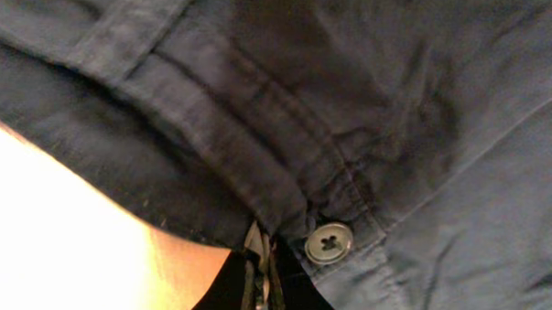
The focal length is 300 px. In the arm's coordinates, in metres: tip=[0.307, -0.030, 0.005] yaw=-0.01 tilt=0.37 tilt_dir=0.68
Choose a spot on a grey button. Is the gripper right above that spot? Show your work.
Grey button: at (329, 242)
Spot straight below the gripper: (248, 230)
Gap right in the picture ≈ 0.033 m
Gap up in the picture ≈ -0.011 m
Picture right, in the arm's axes = (cos(yaw), sin(yaw)) = (cos(-0.01), sin(-0.01)) = (1.000, -0.010)
Picture up, in the arm's axes = (-sin(yaw), cos(yaw)) = (0.010, 1.000)
Move = gap right × picture right + gap up × picture up = 0.033 × (1.000, -0.010) + (-0.011) × (0.010, 1.000) = (0.033, -0.011) m
Target = tip + move = (0.307, -0.030) + (0.033, -0.011) = (0.340, -0.041) m
Distance to move = √(0.033² + (-0.011)²) = 0.035 m
Lined up (within 0.02 m)? 0.035 ≥ 0.02, so no
